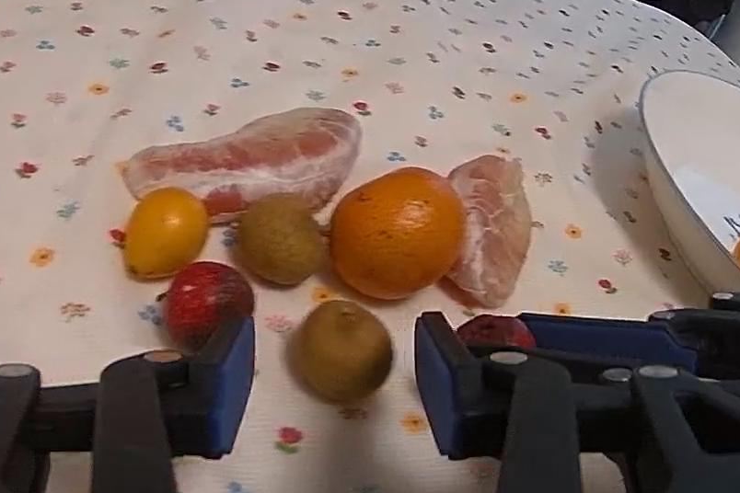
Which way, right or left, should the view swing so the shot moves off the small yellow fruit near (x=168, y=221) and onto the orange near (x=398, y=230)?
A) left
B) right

B)

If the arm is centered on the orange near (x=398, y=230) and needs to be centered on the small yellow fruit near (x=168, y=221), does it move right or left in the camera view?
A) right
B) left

B)

